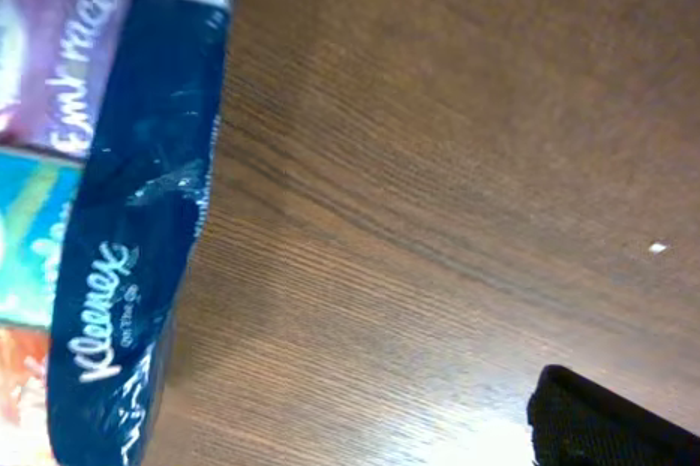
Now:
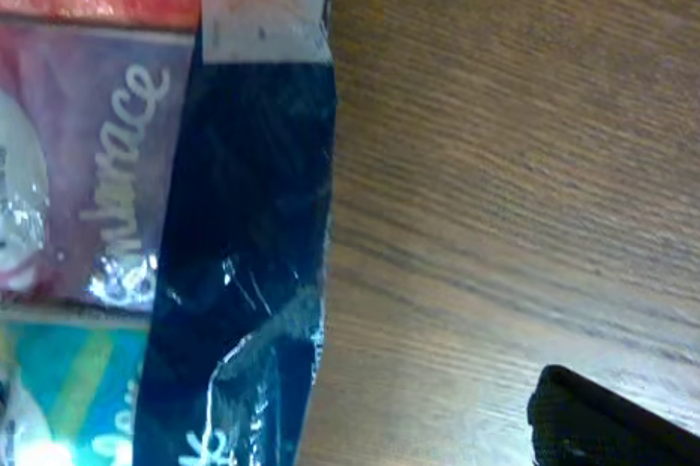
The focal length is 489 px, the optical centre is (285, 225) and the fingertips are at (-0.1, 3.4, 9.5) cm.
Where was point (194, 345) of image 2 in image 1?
[112, 179]
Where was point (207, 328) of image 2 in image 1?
[123, 170]
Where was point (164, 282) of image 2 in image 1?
[98, 137]
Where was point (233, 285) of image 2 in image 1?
[145, 145]
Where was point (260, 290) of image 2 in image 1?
[163, 152]
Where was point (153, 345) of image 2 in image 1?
[85, 180]
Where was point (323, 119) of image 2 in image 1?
[217, 43]
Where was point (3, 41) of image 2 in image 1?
out of view
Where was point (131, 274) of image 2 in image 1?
[75, 127]
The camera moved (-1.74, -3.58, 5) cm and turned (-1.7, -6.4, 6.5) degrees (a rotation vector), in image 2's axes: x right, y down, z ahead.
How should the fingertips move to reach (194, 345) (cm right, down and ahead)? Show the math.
Match in image 1: (112, 179)
Lens distortion: small
Corrected for the turn = (112, 179) rotated by (1.7, 6.4, -6.5) degrees = (166, 182)
Disparity in y = 182 - 345 = -163 px
Pixels from centre = 182 - 225 = -43 px
Depth = (focal length · move down - pixels from centre · move ahead) / disparity = (489 · (-3.58) - (-43) · 5) / (-163) = (-1750.62 - (-215)) / (-163) = -1535.62 / (-163) = 9.4 cm
Right of the camera = (x - centre x) · depth / focal length = (194 - 285) · 9.4 / 489 = -1.7 cm
Down from the camera = (y - centre y) · depth / focal length = (345 - 225) · 9.4 / 489 = 2.3 cm
From the fingertips = (right, down, depth) - fingertips = (-1.7, 2.3, 9.4) - (-0.1, 3.4, 9.5) = (-1.6, -1.1, -0.1) cm
If I closed now, would that point be between the fingertips? yes
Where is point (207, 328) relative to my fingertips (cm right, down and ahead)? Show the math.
Match in image 1: (123, 170)
Lens distortion: small
Corrected for the turn = (123, 170) rotated by (1.7, 6.4, -6.5) degrees = (175, 172)
Disparity in y = 172 - 328 = -156 px
Pixels from centre = 172 - 225 = -53 px
Depth = (focal length · move down - pixels from centre · move ahead) / disparity = (489 · (-3.58) - (-53) · 5) / (-156) = (-1750.62 - (-265)) / (-156) = -1485.62 / (-156) = 9.5 cm
Right of the camera = (x - centre x) · depth / focal length = (207 - 285) · 9.5 / 489 = -1.5 cm
Down from the camera = (y - centre y) · depth / focal length = (328 - 225) · 9.5 / 489 = 2.0 cm
From the fingertips = (right, down, depth) - fingertips = (-1.5, 2.0, 9.5) - (-0.1, 3.4, 9.5) = (-1.4, -1.4, 0.0) cm
If I closed now, would that point be between the fingertips? maybe
